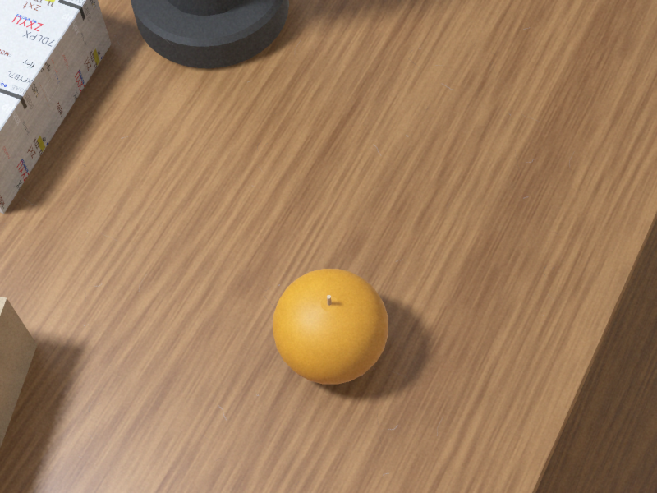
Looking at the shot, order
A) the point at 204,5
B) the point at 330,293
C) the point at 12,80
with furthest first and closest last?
the point at 204,5, the point at 12,80, the point at 330,293

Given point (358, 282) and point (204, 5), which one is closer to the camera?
point (358, 282)

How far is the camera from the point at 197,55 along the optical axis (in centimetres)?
85.0

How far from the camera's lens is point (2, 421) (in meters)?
0.728

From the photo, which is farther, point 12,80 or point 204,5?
point 204,5

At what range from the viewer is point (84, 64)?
0.851 metres

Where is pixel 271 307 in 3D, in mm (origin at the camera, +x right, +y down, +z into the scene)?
(-39, 42, 773)

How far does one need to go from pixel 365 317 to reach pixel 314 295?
3.5 cm

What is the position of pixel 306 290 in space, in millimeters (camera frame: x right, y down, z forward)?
(-14, 28, 706)

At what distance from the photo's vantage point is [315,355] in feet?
2.283

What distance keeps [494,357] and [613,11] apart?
31.2 centimetres

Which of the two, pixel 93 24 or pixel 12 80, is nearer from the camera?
pixel 12 80

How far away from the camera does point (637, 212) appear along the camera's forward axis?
0.801m

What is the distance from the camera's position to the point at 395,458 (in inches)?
28.43

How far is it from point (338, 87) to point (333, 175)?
78 millimetres

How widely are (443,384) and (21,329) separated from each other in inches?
10.93

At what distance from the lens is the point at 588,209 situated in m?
0.803

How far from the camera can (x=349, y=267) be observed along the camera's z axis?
78.6 centimetres

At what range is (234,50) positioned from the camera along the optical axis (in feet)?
2.790

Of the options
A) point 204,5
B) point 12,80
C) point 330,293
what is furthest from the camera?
point 204,5

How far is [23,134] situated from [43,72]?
46 millimetres

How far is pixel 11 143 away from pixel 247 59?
191 millimetres

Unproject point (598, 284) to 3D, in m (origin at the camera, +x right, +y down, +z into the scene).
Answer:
(0.186, 0.026, 0.776)
